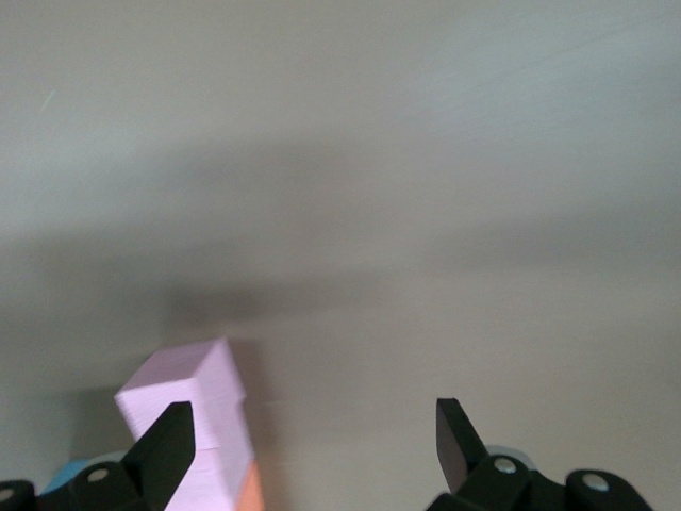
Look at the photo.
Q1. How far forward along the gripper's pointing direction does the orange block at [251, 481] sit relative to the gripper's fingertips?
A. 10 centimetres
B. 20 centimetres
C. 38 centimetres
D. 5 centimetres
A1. B.

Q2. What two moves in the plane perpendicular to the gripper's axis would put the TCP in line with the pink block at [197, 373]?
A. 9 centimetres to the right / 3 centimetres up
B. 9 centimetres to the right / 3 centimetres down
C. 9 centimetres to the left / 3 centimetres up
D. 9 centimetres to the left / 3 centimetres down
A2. D.

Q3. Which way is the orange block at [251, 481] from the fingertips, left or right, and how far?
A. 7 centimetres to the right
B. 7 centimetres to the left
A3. B.

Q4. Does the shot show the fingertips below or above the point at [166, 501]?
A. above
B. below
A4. A.

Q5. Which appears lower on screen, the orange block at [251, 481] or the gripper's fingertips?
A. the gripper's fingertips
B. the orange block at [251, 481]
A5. B.

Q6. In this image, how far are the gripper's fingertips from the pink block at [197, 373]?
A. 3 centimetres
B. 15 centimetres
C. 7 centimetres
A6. B.

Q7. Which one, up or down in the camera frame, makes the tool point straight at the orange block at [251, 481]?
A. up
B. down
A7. B.

